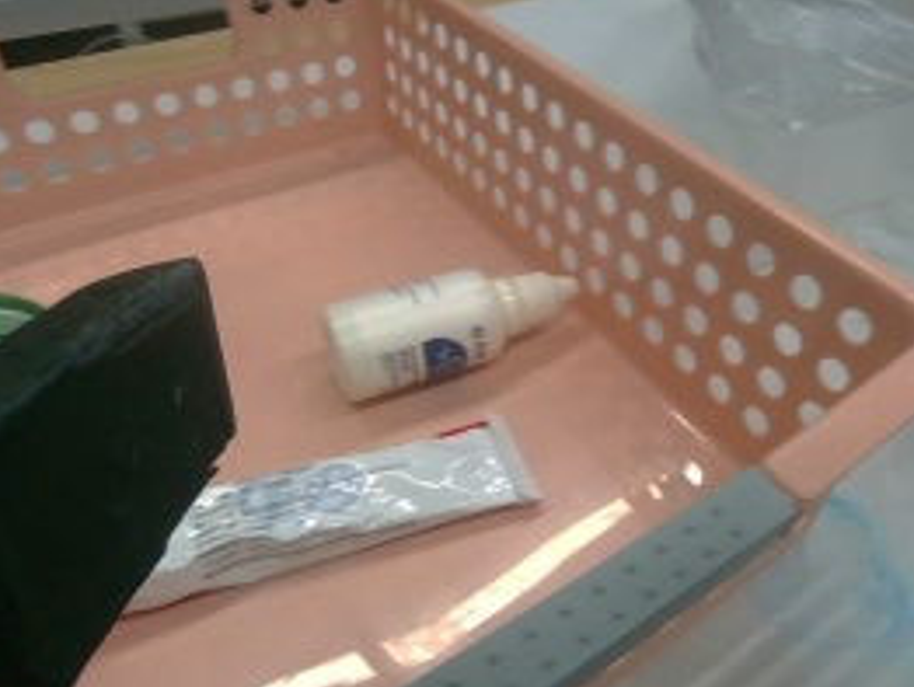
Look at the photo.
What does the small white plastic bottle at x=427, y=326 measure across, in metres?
0.028 metres.
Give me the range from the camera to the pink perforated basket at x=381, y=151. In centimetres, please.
34.9 centimetres.
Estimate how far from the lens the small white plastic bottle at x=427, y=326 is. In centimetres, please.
22.8 centimetres.
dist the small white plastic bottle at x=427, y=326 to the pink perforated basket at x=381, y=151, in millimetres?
153 millimetres.
